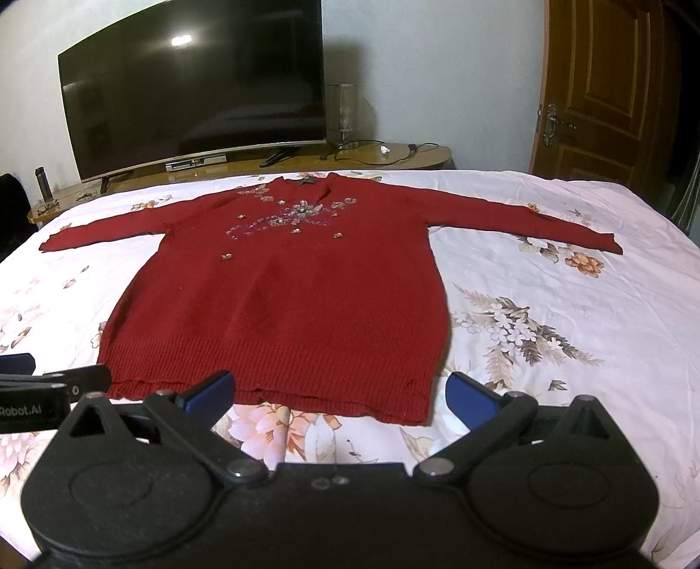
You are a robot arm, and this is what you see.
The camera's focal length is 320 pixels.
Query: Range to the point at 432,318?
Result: approximately 32.0 cm
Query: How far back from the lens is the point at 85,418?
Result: approximately 6.6 cm
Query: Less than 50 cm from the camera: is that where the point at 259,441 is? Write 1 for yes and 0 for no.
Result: 1
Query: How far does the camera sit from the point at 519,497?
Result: approximately 4.3 cm
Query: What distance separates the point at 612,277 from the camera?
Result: approximately 39.2 cm
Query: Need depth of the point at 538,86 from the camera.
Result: approximately 107.5 cm
